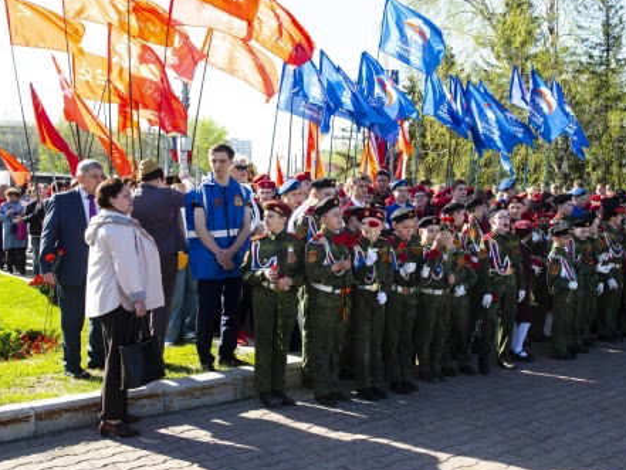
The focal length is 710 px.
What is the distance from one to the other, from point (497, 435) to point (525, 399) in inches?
46.1

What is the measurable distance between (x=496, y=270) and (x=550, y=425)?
2.26m

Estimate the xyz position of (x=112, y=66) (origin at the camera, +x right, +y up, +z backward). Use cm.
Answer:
(-326, 276, -1176)

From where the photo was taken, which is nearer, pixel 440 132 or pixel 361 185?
pixel 361 185

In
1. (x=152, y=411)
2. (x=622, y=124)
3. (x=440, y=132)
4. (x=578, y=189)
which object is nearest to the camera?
(x=152, y=411)

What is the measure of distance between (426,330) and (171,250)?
8.88 feet

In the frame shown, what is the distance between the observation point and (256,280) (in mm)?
6363

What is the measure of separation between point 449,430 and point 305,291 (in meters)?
1.80

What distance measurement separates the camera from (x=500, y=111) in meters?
14.7

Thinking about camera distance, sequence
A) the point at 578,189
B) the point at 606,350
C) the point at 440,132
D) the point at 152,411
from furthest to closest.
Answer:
the point at 440,132 → the point at 578,189 → the point at 606,350 → the point at 152,411

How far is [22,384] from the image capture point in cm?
642

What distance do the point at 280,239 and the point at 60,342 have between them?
3.46 meters

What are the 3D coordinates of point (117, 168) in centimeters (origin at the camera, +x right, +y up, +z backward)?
(-311, 106, -1151)

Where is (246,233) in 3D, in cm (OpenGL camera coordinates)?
(-68, 2, -730)

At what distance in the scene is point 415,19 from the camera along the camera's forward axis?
13137 millimetres

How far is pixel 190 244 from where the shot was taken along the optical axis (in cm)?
722

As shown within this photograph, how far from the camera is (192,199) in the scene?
23.6 feet

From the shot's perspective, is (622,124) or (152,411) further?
(622,124)

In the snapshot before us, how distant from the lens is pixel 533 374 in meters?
7.83

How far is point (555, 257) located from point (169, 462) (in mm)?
5326

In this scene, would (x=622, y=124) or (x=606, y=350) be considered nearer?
(x=606, y=350)

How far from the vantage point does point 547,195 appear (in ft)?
39.6

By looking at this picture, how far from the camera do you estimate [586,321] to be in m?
9.13
